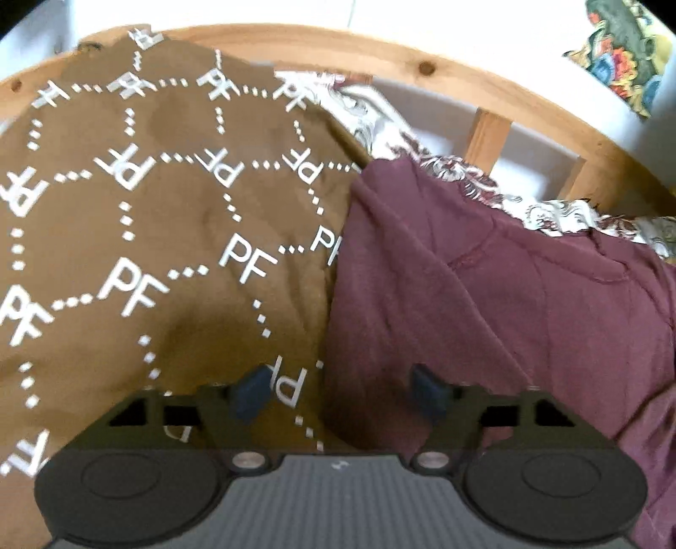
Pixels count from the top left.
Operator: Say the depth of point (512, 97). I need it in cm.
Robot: The distance between the lens and point (512, 97) is 29.8 centimeters.
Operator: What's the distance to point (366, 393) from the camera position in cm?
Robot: Point (366, 393) lies at roughly 17.3 centimeters from the camera.
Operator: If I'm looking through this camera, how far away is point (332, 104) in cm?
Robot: Along the camera's viewing axis, point (332, 104) is 28.5 centimeters out.
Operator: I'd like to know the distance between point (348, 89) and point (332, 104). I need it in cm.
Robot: From point (348, 89) to point (332, 104) it is 4.8 centimeters.
